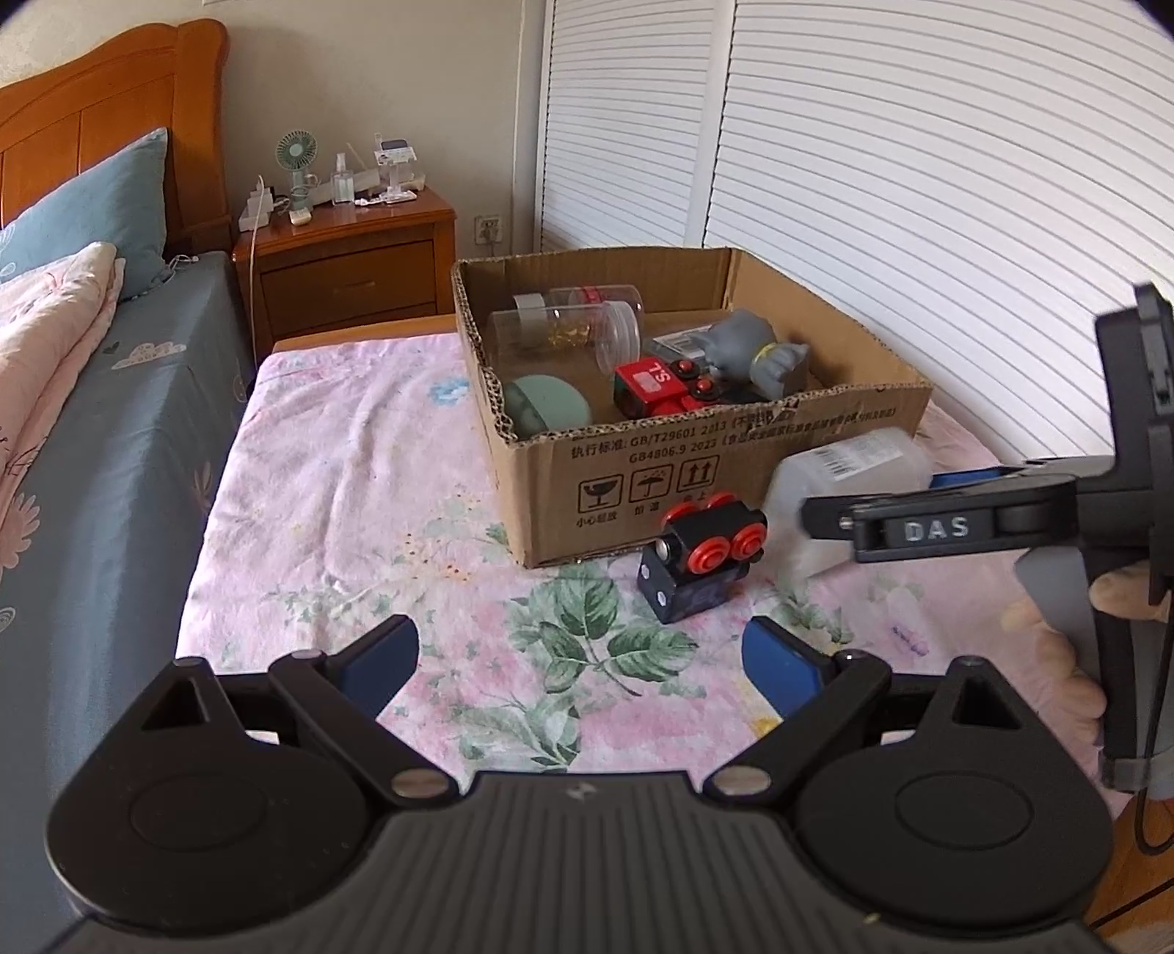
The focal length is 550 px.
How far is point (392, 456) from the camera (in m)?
0.315
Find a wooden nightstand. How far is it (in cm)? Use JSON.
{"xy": [368, 263], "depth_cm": 98.4}
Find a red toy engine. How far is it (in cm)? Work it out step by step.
Location: (650, 385)
Endpoints: (614, 391), (711, 379)
Span in pixels = √((711 − 614)² + (391 − 379)²) = 98 px
True span ≈ 5.7 cm
Distance from the camera = focal length × true span ÷ span in pixels = 550 × 5.7 ÷ 98 = 32.0 cm
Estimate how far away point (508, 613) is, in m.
0.239
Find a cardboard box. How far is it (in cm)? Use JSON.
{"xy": [588, 492], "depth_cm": 23.2}
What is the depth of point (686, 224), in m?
0.827
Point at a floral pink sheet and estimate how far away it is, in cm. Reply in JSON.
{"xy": [356, 508], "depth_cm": 28.1}
